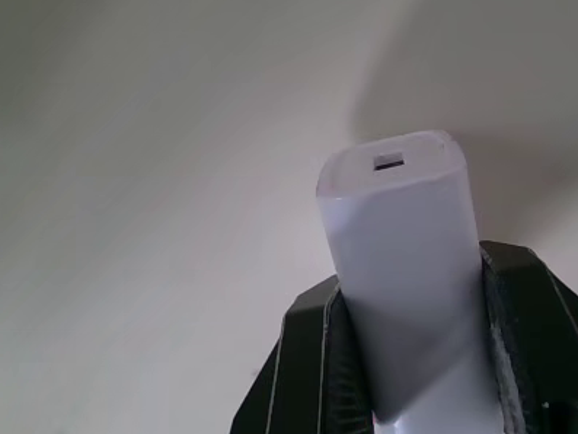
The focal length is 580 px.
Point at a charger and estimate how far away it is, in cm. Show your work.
Location: (406, 262)
Edge pixels: (350, 310), (479, 282)
Span in pixels = √((479 − 350)² + (310 − 282)²) = 132 px
True span ≈ 1.9 cm
Distance = focal length × true span ÷ span in pixels = 580 × 1.9 ÷ 132 = 8.3 cm
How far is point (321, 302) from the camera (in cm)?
8.1
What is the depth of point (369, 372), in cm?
8.6
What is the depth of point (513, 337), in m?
0.068
